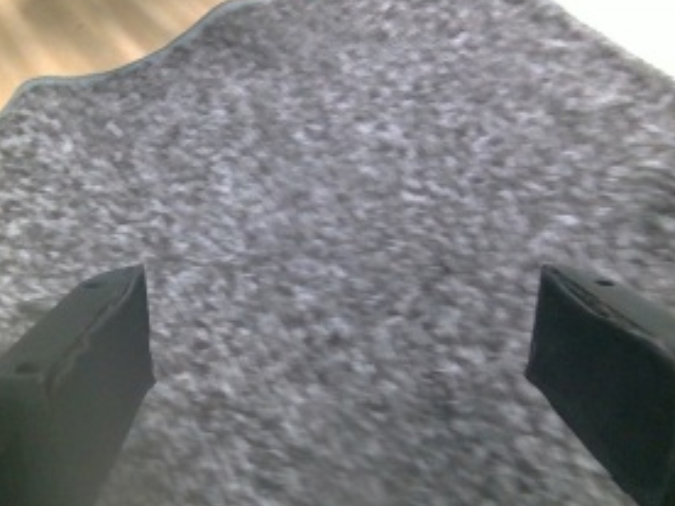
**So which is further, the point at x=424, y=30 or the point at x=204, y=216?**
point at x=424, y=30

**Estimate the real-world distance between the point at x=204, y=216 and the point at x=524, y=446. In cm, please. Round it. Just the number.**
11

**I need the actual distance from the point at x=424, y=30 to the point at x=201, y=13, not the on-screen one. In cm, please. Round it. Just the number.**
10

